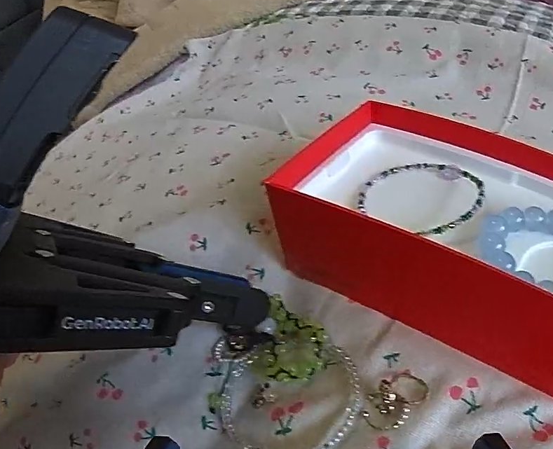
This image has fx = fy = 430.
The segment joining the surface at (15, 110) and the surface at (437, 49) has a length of 35.5 centimeters.
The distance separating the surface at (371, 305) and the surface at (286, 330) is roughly 4.2 centimeters.
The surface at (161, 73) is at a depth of 58.6 centimeters.
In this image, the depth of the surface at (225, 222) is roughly 25.3 centimeters.
